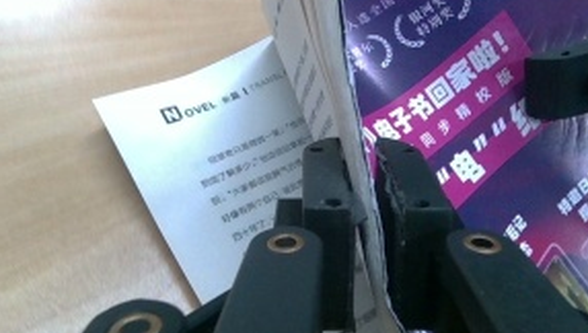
I'm trying to tell which is farther from the camera, point (1, 3) or point (576, 130). Tell me briefly. -> point (1, 3)
what is distance of the loose white printed page seen at (202, 173) to the camera
A rough figure will do. Tell me briefly. -> Looks like 16 cm.
Depth of point (420, 301) from the viewer? A rough figure will do. Tell me briefly. -> I'd say 8 cm.
how far is the loose white printed page seen at (202, 173) from point (114, 79) in real life
A rough figure will do. Tell me briefly. -> Approximately 5 cm.
I need to know: is point (286, 309) over 3 cm from the camera? True or false? -> true
Find the distance between point (286, 309) and point (136, 171). A rough figure will do. Tell me briefly. -> Best guess: 10 cm.
what depth is point (399, 134) at
A rough figure will do. Tell me briefly. -> Depth: 15 cm.
